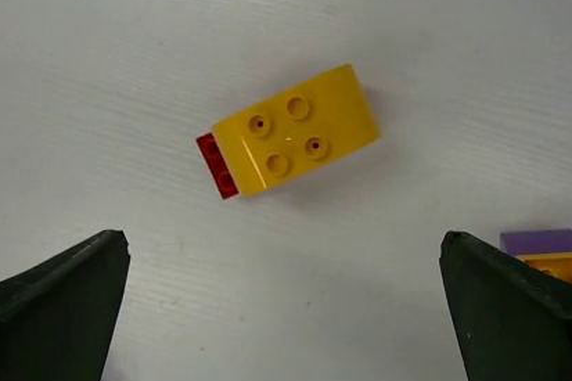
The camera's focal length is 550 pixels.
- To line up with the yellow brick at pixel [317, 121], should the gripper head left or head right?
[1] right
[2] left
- 1
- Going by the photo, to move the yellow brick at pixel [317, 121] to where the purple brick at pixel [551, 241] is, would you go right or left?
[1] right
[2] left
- 1
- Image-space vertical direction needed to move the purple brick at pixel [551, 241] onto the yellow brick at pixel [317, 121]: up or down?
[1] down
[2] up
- 2
